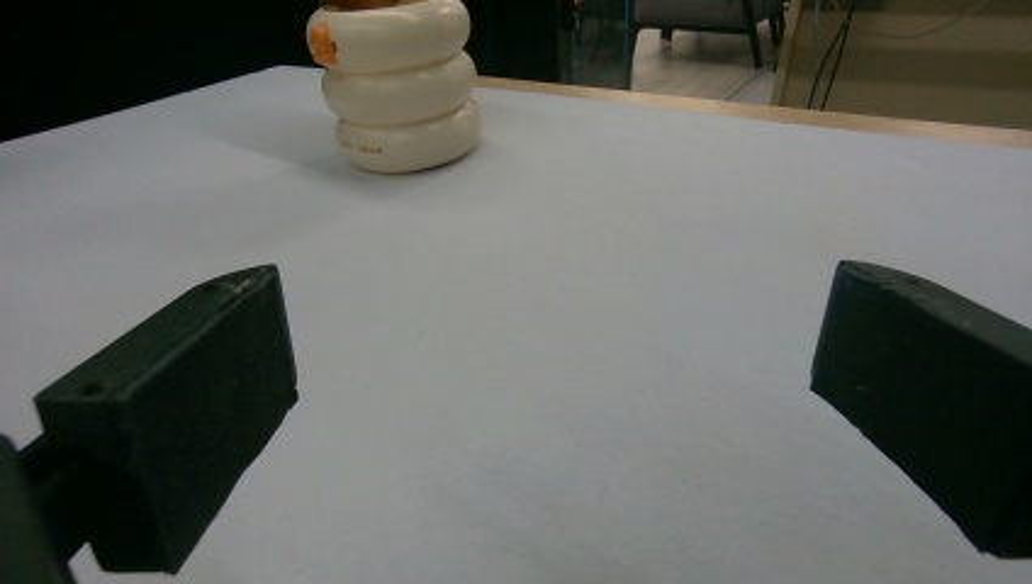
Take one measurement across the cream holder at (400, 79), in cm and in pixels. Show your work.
Physical size: about 9.7 cm
Opposite edges: (323, 95), (473, 79)
Apparent size = sqrt((473 - 323)^2 + (95 - 79)^2) = 151 px
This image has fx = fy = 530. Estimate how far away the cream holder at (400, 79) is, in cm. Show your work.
Depth = focal length * physical size / apparent size = 530 * 9.7 / 151 = 34.0 cm
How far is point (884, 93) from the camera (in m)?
1.262
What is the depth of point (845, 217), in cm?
26.8
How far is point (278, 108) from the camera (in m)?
0.517
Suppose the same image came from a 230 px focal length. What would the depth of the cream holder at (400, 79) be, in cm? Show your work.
Depth = focal length * physical size / apparent size = 230 * 9.7 / 151 = 14.8 cm
